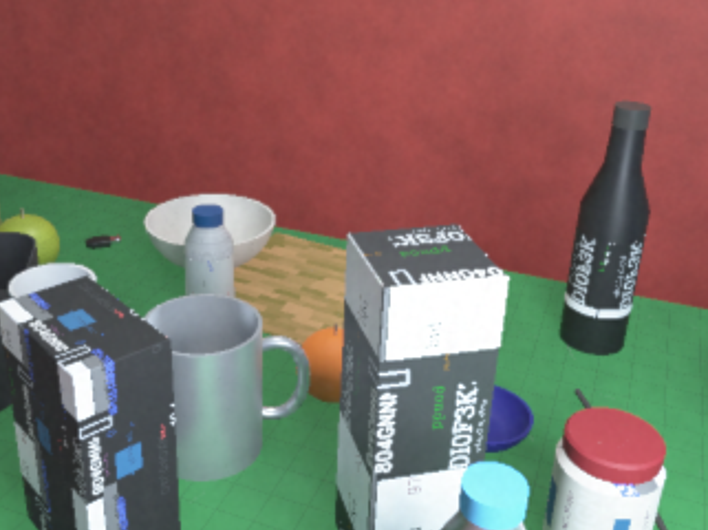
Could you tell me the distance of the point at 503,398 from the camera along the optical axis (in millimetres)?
718

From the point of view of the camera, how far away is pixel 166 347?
0.489 m

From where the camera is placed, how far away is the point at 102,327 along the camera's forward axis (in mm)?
496

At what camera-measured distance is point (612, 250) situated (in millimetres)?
767

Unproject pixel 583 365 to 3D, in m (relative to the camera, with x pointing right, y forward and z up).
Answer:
(0.208, 0.800, -0.091)

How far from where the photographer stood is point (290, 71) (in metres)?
1.322

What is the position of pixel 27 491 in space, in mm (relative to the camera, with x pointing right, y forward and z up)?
(-220, 575, -152)

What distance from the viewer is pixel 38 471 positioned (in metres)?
0.544

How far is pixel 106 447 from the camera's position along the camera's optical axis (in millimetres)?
485

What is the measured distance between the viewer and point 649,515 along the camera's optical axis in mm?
542

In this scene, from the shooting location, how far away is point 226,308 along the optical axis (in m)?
0.664
